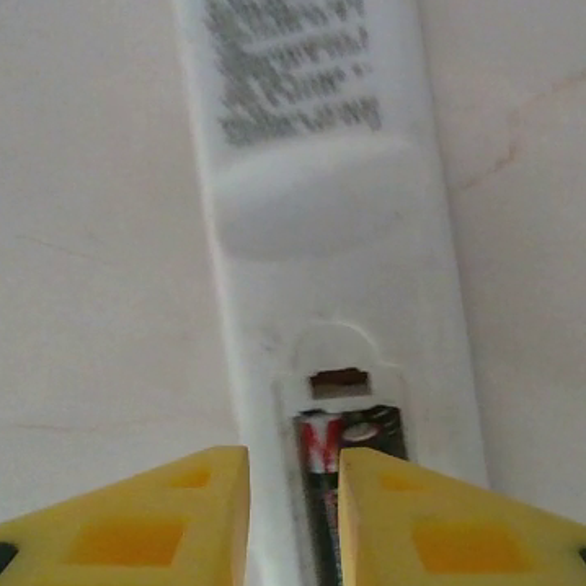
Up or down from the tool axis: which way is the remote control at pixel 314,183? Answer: up
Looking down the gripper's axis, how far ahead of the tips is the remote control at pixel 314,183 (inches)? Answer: about 1.8 in
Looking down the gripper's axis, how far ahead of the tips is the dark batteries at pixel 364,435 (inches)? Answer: about 1.0 in
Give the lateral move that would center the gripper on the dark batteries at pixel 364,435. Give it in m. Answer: 0.013 m to the right
